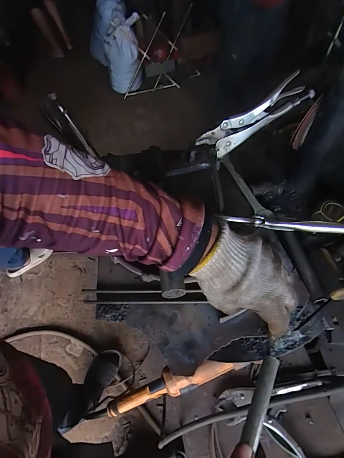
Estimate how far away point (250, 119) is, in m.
0.379
